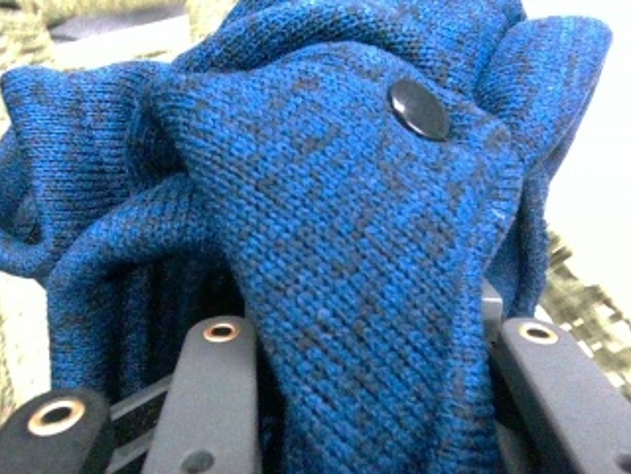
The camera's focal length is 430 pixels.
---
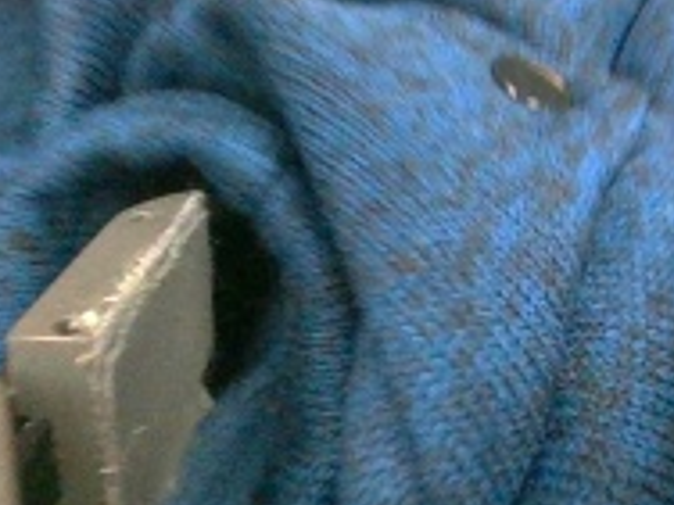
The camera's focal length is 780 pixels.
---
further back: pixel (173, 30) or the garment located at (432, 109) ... pixel (173, 30)
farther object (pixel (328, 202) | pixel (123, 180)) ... pixel (123, 180)
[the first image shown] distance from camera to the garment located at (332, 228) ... 2.7 inches
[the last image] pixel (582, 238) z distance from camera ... 3.6 inches
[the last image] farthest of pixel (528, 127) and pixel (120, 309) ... pixel (528, 127)
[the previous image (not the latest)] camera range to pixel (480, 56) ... 3.8 inches
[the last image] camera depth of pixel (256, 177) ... 3.9 inches
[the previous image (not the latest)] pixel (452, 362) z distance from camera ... 2.6 inches
